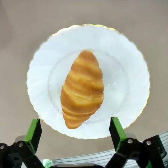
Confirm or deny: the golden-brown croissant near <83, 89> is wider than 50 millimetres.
yes
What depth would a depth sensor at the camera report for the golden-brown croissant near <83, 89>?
178 millimetres
